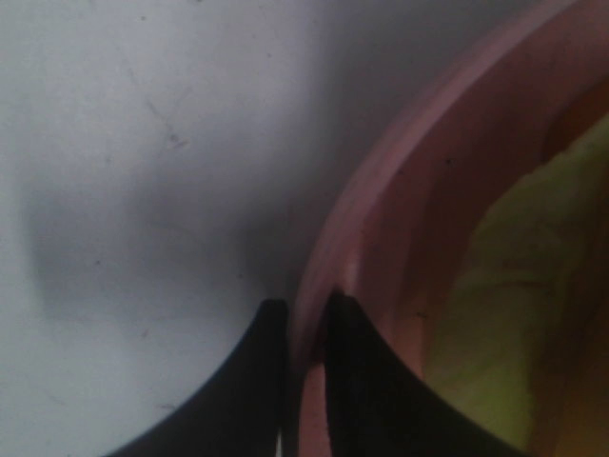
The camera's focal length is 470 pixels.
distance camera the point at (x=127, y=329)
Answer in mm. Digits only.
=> 126
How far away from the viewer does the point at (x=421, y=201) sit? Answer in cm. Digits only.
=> 11
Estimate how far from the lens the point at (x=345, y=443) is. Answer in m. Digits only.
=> 0.09
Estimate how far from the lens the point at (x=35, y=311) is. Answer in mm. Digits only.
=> 121
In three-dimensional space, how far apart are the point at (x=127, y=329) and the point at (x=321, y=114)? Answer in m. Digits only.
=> 0.08
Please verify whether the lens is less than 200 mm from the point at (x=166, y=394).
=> Yes
